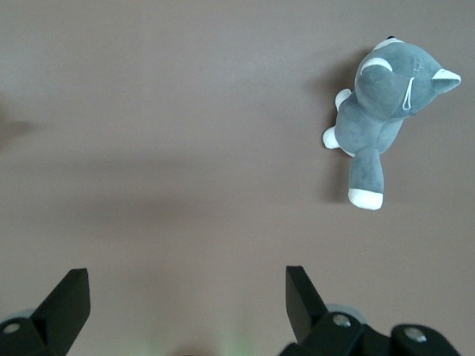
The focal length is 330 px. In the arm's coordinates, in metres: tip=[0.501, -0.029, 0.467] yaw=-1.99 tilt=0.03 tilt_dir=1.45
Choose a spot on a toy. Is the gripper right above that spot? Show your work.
Toy: pixel (398, 79)
Spot straight below the gripper: (209, 150)
Error right in the image: about 0.270 m
Error up in the image: about 0.117 m
Image right, in the arm's axes = (cos(yaw), sin(yaw)) = (cos(-1.99), sin(-1.99)) = (-0.407, -0.913)
Image up, in the arm's axes = (-sin(yaw), cos(yaw)) = (0.913, -0.407)
Move = error right * image right + error up * image up = 0.270 * (-0.407, -0.913) + 0.117 * (0.913, -0.407) = (-0.003, -0.294) m
New position = tip + move = (0.501, -0.029) + (-0.003, -0.294) = (0.498, -0.323) m
Distance to move = sqrt((-0.003)^2 + (-0.294)^2) = 0.294 m
Lined up (within 0.02 m)? 0.294 >= 0.02, so no
